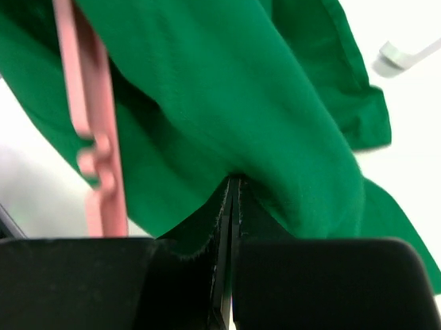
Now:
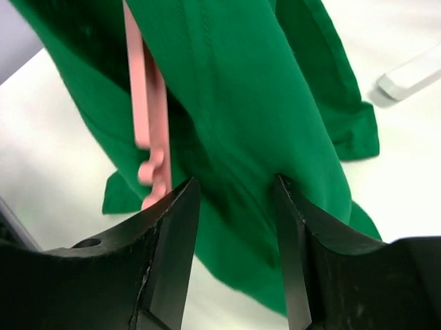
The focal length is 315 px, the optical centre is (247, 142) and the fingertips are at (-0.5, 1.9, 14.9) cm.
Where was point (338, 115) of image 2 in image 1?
[344, 100]
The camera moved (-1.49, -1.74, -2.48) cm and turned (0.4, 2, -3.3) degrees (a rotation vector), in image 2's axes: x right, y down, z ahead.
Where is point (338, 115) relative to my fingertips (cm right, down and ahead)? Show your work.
Match in image 1: (344, 100)
Lens distortion: small
With the camera's turn undone = (344, 100) rotated by (-0.4, -2, 3.3) degrees = (334, 108)
Disparity in y = 108 - 115 = -7 px, too small to triangulate
Depth ≈ 35.0 cm
Right of the camera = (x - centre x) × depth / focal length = (338 - 247) × 35.0 / 315 = 10.1 cm
Down from the camera = (y - centre y) × depth / focal length = (115 - 142) × 35.0 / 315 = -3.0 cm
From the fingertips = (right, down, depth) - fingertips = (10.1, -3.0, 35.0) - (-0.5, 1.9, 14.9) = (10.6, -4.9, 20.1) cm
Would the fingertips close on that exact spot? no
